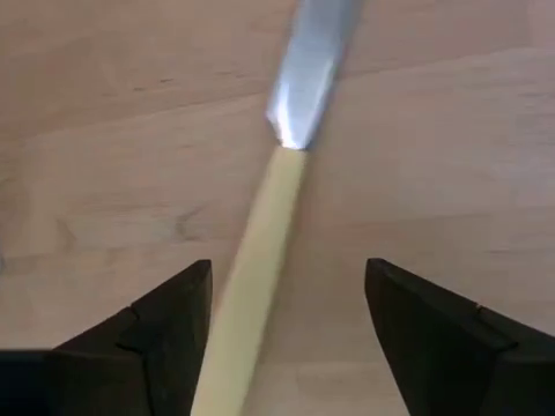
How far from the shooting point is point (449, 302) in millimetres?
79

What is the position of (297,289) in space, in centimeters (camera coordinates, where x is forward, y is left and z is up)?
(13.3, -0.7, -2.9)

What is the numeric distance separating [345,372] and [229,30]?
126 mm

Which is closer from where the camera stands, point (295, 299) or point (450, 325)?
point (450, 325)

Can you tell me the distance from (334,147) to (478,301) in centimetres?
6.8

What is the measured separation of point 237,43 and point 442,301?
100 millimetres

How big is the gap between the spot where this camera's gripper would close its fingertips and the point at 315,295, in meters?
0.03

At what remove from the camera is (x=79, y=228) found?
144mm

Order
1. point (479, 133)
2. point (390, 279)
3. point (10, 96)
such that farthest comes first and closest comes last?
point (10, 96) > point (479, 133) > point (390, 279)

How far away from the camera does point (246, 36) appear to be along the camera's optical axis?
0.411 feet

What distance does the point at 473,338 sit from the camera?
0.210ft

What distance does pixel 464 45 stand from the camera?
116mm

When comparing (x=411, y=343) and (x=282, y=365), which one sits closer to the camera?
(x=411, y=343)

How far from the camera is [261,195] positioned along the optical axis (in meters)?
0.13

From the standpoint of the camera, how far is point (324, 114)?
125mm

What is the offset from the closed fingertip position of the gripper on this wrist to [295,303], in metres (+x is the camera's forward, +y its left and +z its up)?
(0.025, -0.003, -0.015)

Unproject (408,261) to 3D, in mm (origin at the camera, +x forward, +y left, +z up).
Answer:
(127, -43, -18)

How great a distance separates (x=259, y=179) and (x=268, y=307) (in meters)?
0.04

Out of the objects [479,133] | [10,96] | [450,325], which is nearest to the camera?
[450,325]

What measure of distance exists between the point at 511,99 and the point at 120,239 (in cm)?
14.1

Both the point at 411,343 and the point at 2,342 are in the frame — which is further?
the point at 2,342

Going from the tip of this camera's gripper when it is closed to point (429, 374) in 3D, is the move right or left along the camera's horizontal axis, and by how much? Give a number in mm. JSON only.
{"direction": "right", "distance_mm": 27}

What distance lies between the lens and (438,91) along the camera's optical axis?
11.9 cm

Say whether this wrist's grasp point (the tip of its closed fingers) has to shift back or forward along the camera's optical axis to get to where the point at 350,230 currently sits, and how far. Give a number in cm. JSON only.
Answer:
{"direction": "forward", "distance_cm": 1.9}

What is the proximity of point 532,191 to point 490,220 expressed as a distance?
0.047 ft

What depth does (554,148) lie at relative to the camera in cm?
11.6

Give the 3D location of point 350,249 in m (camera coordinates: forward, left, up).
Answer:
(0.129, -0.025, -0.014)
